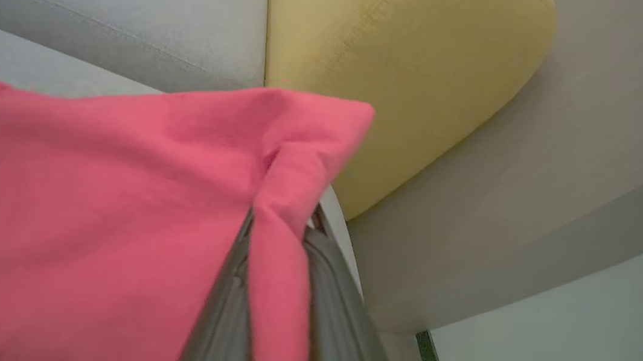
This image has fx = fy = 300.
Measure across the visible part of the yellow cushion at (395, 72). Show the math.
True span ≈ 41.3 cm
Opposite edges: (266, 72), (532, 72)
Span in pixels = 532 − 266 = 266 px
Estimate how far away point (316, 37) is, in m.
0.432
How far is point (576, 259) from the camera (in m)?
0.444
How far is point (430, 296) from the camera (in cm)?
53.2
